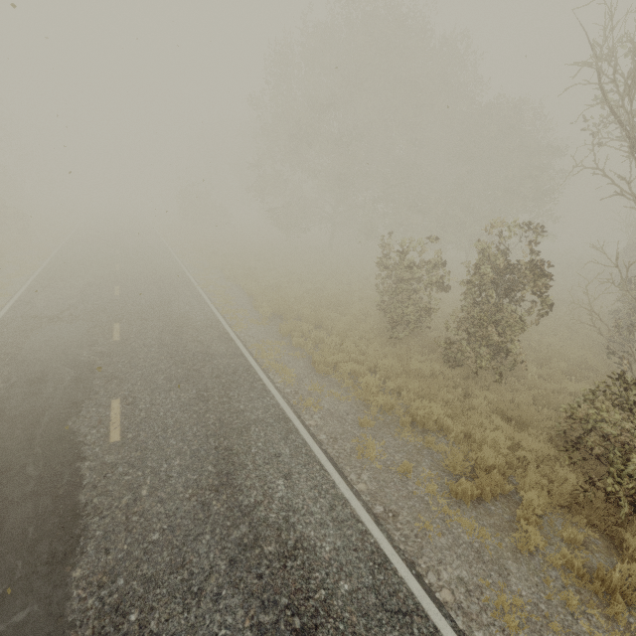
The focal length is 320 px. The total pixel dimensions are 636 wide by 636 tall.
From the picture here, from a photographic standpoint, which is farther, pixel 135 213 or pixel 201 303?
pixel 135 213

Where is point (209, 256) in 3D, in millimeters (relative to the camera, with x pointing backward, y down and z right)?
(-23547, -4525, -8057)

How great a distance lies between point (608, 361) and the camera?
479 inches

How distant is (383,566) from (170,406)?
5.45m

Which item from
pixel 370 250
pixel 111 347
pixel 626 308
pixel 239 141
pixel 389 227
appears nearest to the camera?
pixel 111 347

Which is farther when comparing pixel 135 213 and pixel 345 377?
pixel 135 213

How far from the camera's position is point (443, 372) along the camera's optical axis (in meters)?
10.2

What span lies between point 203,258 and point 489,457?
22842mm

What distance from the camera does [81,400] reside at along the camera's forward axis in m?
7.37

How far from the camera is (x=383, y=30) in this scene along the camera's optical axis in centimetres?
2155

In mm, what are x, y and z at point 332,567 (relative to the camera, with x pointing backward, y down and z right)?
(-4559, 3583, 207)

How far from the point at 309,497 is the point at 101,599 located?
3049 mm

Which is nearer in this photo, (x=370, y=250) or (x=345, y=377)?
(x=345, y=377)

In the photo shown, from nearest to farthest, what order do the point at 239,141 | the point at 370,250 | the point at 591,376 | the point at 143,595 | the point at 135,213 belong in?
1. the point at 143,595
2. the point at 591,376
3. the point at 370,250
4. the point at 239,141
5. the point at 135,213

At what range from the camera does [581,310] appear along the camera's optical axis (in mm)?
18078

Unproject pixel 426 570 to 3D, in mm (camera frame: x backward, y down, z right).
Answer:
(-4816, 3831, 1648)

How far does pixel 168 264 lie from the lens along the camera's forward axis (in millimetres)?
20656

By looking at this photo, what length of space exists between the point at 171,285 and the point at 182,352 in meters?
7.78

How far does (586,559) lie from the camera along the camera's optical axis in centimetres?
496

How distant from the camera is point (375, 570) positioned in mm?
4602

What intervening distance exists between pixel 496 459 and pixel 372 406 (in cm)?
288

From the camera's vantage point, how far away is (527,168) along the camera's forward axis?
23219 mm
